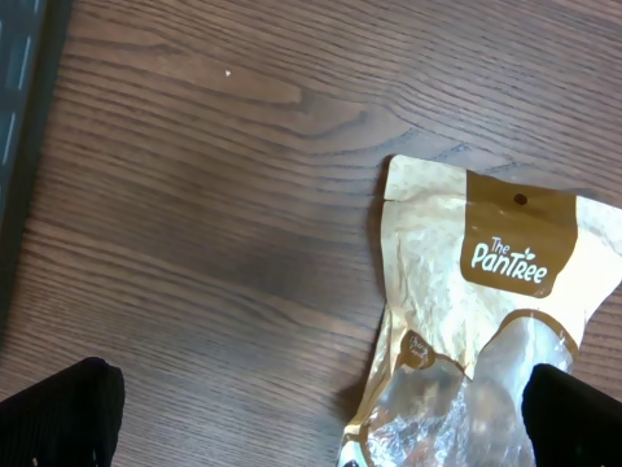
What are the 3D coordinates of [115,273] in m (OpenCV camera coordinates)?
(-0.121, 0.025, 0.262)

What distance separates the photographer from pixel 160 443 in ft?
0.916

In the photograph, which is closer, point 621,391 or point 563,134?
point 563,134

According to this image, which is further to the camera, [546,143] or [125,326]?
[125,326]

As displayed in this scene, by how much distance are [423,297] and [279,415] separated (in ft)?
0.418

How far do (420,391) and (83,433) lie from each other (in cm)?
18.9

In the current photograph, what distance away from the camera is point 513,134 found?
245 millimetres

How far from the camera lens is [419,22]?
0.237 m

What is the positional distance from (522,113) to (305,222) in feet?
0.469

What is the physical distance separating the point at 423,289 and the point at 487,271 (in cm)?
3.7

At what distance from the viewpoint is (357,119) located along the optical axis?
24.6cm

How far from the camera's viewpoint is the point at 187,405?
27.5 centimetres

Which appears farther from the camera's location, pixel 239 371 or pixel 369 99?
pixel 239 371

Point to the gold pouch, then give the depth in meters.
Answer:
[486,323], 0.223 meters

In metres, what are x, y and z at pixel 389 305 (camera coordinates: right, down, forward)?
(0.046, 0.042, 0.244)

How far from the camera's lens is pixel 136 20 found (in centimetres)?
24.0

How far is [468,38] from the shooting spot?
0.238 meters

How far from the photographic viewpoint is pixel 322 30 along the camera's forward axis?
0.239 metres
